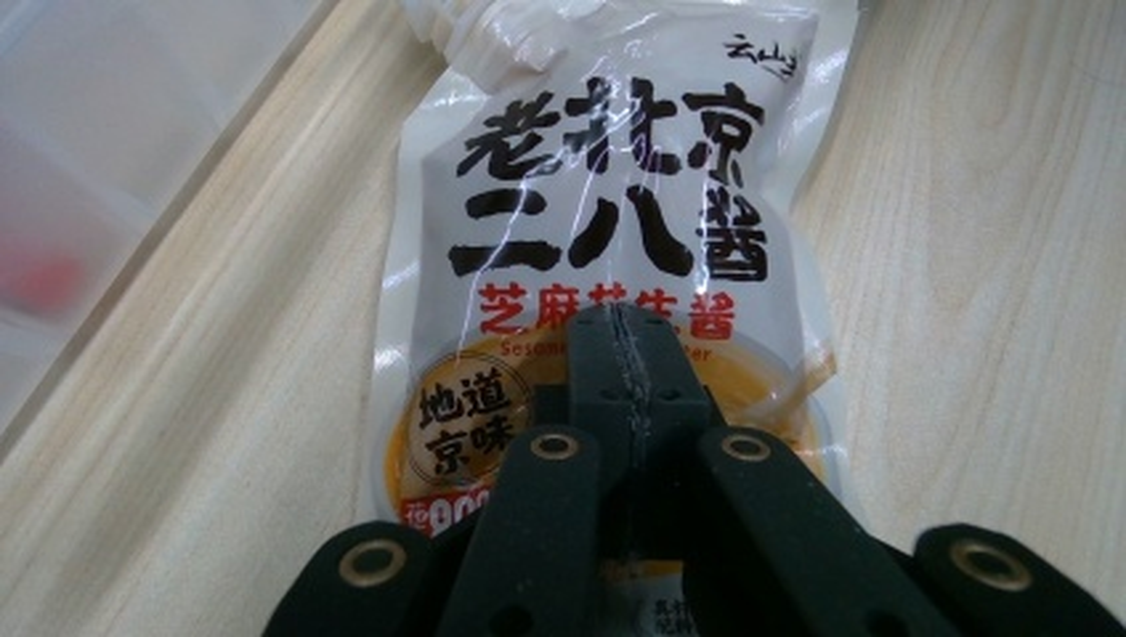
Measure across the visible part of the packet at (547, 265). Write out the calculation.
True span ≈ 8.8 cm
Edges: (387, 263), (814, 270)
Span in pixels = sqrt((814 - 387)^2 + (270 - 263)^2) = 427 px
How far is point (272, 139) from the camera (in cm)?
12.6
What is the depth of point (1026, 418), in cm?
11.7
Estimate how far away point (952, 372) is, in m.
0.12
